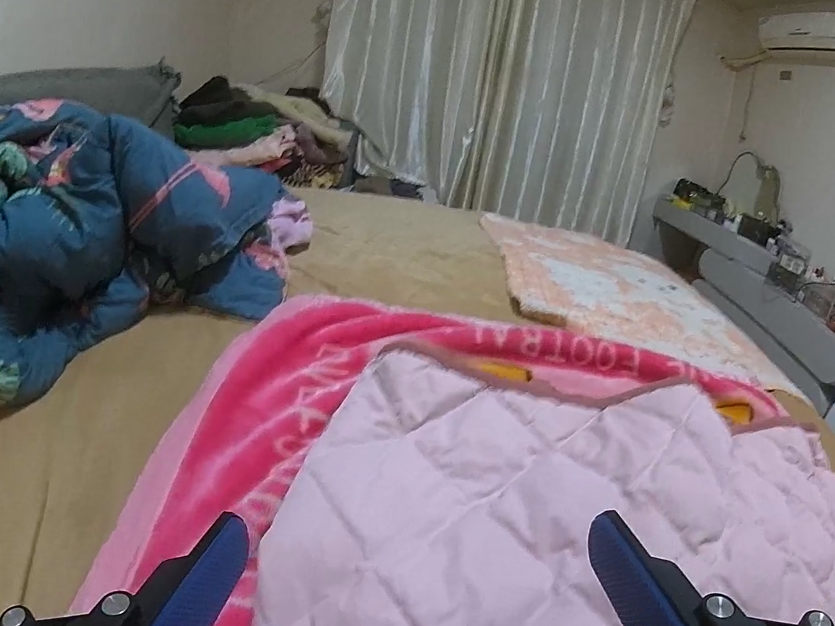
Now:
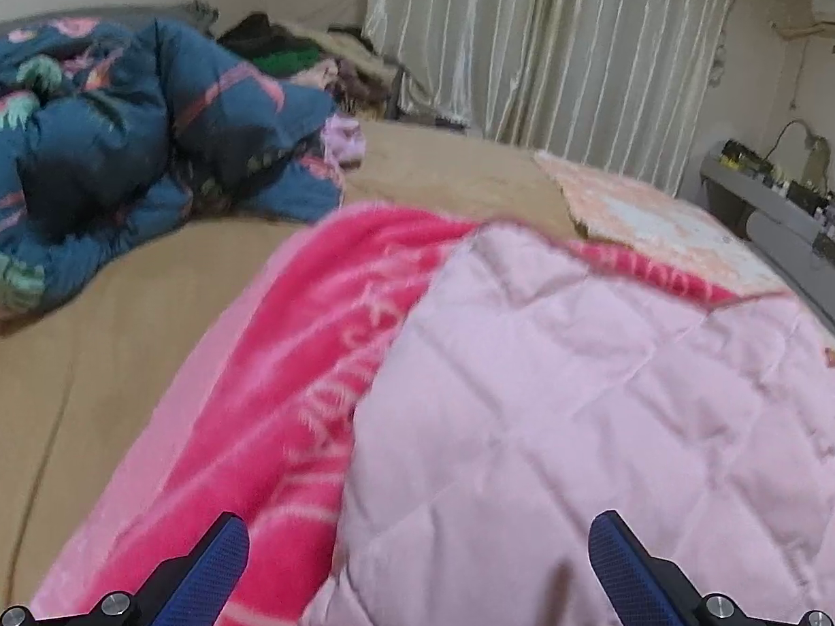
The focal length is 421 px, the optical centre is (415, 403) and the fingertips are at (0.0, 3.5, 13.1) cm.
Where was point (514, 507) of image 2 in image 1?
[368, 615]
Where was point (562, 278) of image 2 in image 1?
[453, 397]
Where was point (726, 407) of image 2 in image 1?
[578, 522]
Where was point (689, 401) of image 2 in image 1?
[544, 518]
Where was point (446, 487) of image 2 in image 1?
[320, 603]
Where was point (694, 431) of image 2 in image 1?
[544, 546]
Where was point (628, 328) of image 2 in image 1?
[506, 444]
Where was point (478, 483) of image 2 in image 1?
[342, 601]
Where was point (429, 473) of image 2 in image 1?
[308, 592]
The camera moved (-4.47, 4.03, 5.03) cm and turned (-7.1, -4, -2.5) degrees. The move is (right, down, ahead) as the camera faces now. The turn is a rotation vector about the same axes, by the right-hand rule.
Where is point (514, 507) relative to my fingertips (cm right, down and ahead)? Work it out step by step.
Match in image 1: (368, 615)
Lens distortion: too large to triangulate
Depth ≈ 13.5 cm
Right of the camera ≈ 3.3 cm
Down from the camera ≈ 3.5 cm
From the fingertips = (right, down, depth) - fingertips = (3.3, 3.5, 13.5) - (0.0, 3.5, 13.1) = (3.3, 0.0, 0.4) cm
Between the fingers? maybe
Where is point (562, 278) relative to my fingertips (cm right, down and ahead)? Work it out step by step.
Match in image 1: (453, 397)
Lens distortion: too large to triangulate
Depth ≈ 23.5 cm
Right of the camera ≈ 8.9 cm
Down from the camera ≈ -7.5 cm
From the fingertips = (right, down, depth) - fingertips = (8.9, -7.5, 23.5) - (0.0, 3.5, 13.1) = (8.9, -11.0, 10.4) cm
Between the fingers? no
